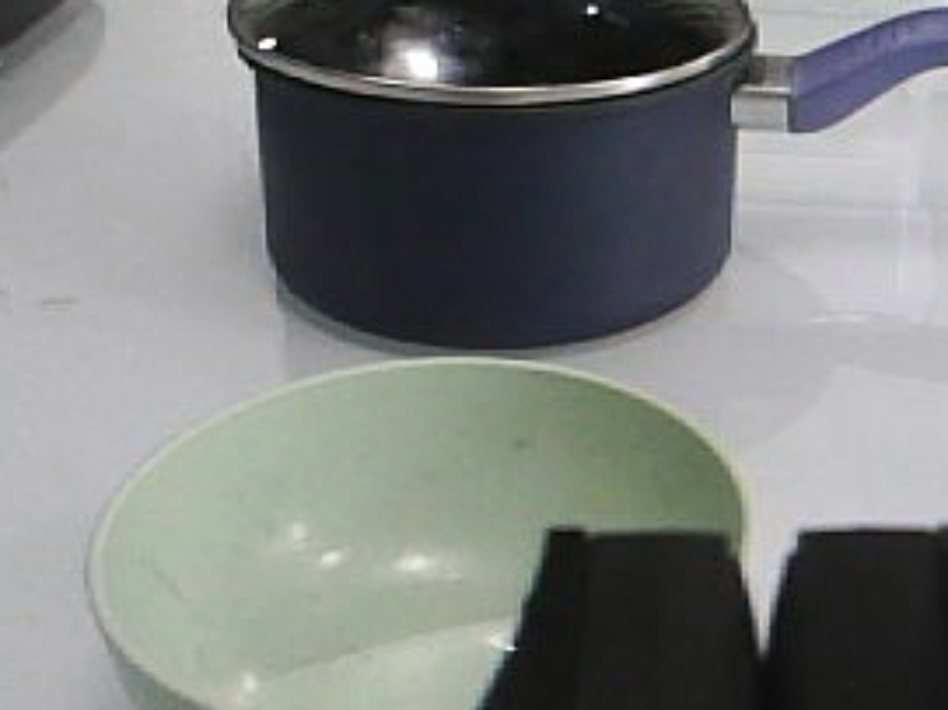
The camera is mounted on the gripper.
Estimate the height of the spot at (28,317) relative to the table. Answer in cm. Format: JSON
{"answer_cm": 0}
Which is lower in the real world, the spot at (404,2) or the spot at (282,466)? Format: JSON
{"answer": "spot at (282,466)"}
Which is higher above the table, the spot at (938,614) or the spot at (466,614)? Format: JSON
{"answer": "spot at (938,614)"}
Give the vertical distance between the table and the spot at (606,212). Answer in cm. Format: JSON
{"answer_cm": 5}
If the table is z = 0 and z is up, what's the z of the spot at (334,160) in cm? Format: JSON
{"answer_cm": 6}
